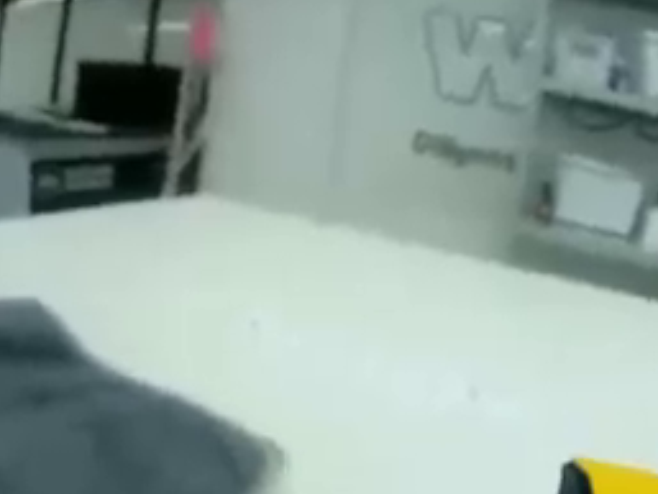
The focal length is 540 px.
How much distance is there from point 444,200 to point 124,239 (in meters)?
2.15

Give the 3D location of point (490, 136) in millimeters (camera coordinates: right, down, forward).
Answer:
(814, -530, 2594)

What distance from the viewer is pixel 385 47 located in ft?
8.73

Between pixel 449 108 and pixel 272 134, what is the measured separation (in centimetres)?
93.2

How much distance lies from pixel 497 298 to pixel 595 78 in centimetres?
161.8

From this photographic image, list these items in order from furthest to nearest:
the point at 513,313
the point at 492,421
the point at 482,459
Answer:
1. the point at 513,313
2. the point at 492,421
3. the point at 482,459

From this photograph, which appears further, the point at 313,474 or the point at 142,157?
the point at 142,157

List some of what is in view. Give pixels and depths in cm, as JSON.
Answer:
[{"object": "white table", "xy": [462, 423], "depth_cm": 42.1}]

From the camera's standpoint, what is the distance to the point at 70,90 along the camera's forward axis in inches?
153.38

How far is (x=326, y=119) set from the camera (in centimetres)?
273.3

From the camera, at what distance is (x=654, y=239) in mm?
2073

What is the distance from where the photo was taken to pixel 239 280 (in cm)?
68.0

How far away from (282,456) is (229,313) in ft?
0.86

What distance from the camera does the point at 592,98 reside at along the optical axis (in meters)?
1.83

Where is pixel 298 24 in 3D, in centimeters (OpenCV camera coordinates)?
(-13.4, -116.1, 268.1)

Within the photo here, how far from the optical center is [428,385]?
19.00 inches

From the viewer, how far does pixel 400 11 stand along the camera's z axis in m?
2.61

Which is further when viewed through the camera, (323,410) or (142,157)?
(142,157)
